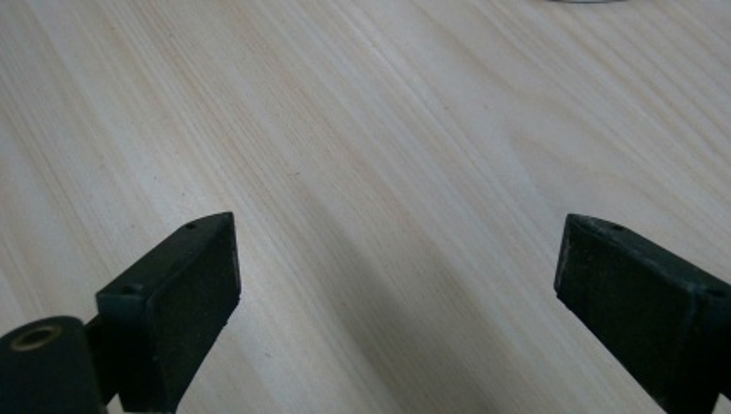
**Question:** Which one is more in the foreground, the surface at (x=518, y=371) or the surface at (x=352, y=43)?
**Answer:** the surface at (x=518, y=371)

**Question:** 8.1 centimetres — is the surface at (x=437, y=26) closer than that to the camera? Answer yes or no.
**Answer:** no

**Question:** Could you estimate how far the surface at (x=628, y=349) is from the camera?
**Answer:** about 7.5 centimetres

**Question:** Compare the surface at (x=124, y=125) with the surface at (x=435, y=392): which one is closer to the camera?
**Answer:** the surface at (x=435, y=392)

**Question:** 19 centimetres: is the surface at (x=495, y=219) farther than that from the camera? Answer yes or no.
**Answer:** no

**Question:** Tell me the distance between the surface at (x=495, y=219) and the surface at (x=518, y=371).
**Answer:** about 5.6 centimetres

**Question:** Can you measure the surface at (x=628, y=349) to the surface at (x=352, y=43)?
**Answer:** about 14.6 centimetres

**Question:** How far do you reckon the surface at (x=435, y=392) is from the surface at (x=437, y=26)?
**Answer:** about 14.9 centimetres

